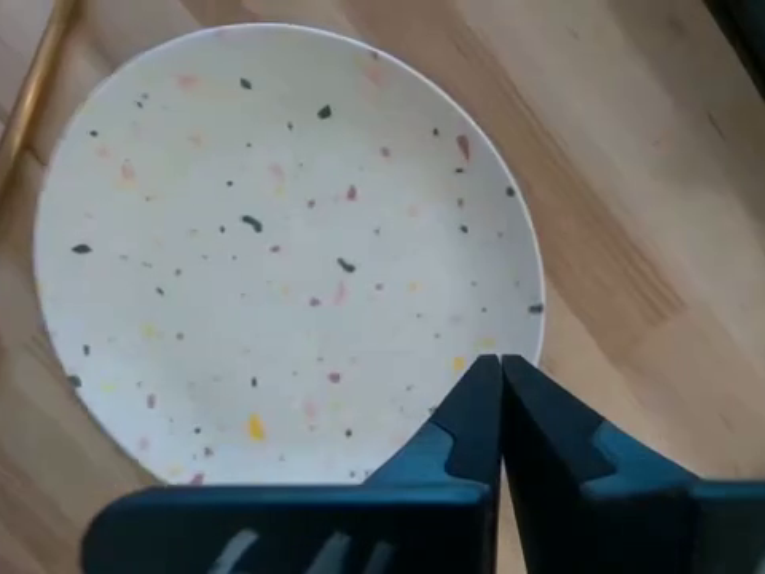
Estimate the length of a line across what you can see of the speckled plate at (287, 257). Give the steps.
Real size ≈ 19.4 cm
Edge pixels: (75, 388), (468, 118)
Size in pixels = √((468 − 75)² + (388 − 118)²) = 477 px
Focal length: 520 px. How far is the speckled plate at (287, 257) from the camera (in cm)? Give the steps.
Distance from the camera = focal length × real size ÷ size in pixels = 520 × 19.4 ÷ 477 = 21.1 cm
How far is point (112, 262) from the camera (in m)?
0.206
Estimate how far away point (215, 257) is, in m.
0.206
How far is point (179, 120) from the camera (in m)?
0.192
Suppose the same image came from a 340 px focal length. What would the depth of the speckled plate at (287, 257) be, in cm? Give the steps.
Distance from the camera = focal length × real size ÷ size in pixels = 340 × 19.4 ÷ 477 = 13.8 cm
